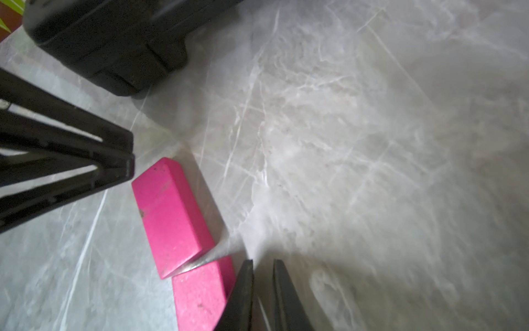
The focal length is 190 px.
How far should the end effector advance along its axis to be level with the magenta block at pixel (177,231)? I need it in centimetres.
=> 1.4 cm
Give the two-axis move, ignoring depth, that centers the gripper on the magenta block at pixel (177,231). I need it in centimetres.
=> 4.8 cm left, 1.1 cm up
